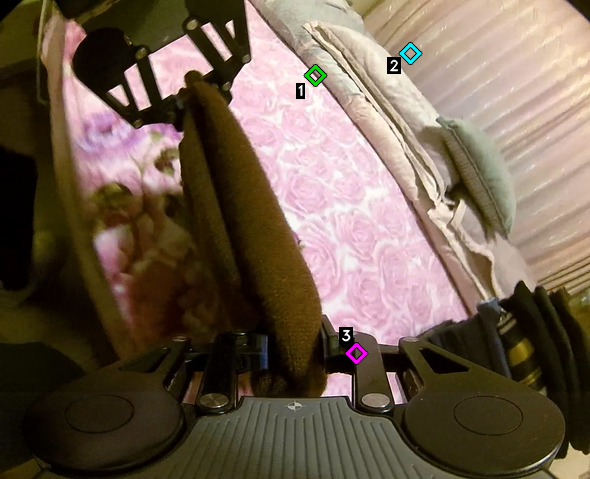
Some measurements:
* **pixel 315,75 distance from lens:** 0.81 m
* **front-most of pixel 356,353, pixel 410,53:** pixel 356,353
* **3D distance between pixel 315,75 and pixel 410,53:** 1.26 m
